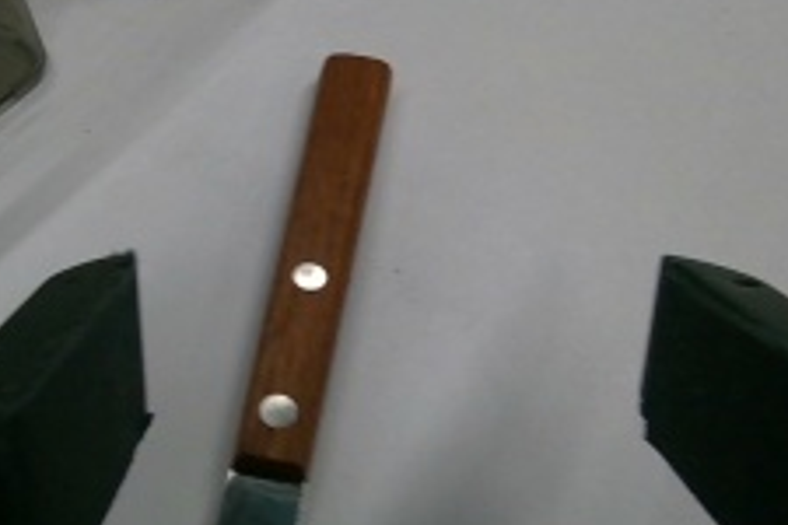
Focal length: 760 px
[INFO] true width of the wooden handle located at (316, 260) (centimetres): 1.4
